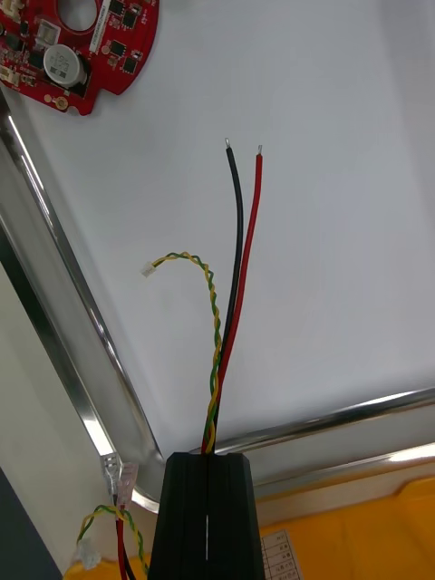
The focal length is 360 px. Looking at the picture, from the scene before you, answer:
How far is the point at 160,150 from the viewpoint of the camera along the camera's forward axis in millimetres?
186

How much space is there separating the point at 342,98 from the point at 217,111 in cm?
6.1

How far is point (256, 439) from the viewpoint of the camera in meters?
0.221

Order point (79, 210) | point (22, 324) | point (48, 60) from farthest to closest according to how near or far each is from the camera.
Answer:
point (22, 324)
point (79, 210)
point (48, 60)

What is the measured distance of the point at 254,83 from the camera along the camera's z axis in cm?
17.4

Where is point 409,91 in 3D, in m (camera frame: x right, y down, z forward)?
(0.095, -0.095, 0.169)

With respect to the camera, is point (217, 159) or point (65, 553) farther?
point (65, 553)

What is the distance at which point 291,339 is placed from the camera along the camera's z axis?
20.6cm

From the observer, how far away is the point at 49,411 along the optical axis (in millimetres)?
235

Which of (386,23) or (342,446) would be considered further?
(342,446)

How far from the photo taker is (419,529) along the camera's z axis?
0.648 feet

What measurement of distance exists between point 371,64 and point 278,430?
0.203m

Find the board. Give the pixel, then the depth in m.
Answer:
(82, 45), 0.171 m

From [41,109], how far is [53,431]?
19.9cm

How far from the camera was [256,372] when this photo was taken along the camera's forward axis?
0.699 ft

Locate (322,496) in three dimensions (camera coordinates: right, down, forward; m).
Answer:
(0.074, 0.136, 0.233)

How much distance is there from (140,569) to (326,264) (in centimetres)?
25.7

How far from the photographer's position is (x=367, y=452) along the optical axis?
0.630 feet
